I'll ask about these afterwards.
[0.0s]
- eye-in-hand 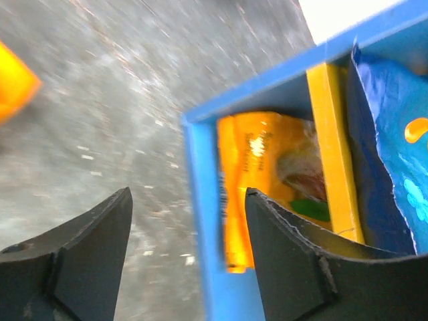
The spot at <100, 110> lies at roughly 8.8 inches from the camera.
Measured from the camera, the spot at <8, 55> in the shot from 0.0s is 5.6 inches away.
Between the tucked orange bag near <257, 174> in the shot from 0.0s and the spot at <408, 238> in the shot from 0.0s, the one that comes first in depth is the spot at <408, 238> in the shot from 0.0s.
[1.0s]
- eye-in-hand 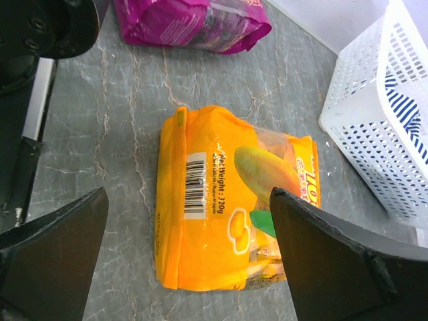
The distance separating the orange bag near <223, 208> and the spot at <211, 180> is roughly 0.8 inches.
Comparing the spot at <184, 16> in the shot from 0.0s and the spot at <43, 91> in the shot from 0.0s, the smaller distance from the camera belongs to the spot at <43, 91> in the shot from 0.0s.
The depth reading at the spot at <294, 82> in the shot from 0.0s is 7.5 inches.
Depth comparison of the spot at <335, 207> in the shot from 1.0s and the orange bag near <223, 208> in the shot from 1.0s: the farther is the spot at <335, 207> in the shot from 1.0s.
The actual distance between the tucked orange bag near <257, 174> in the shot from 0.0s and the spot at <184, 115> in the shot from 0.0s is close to 3.5 inches.
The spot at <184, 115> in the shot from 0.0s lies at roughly 10.7 inches from the camera.
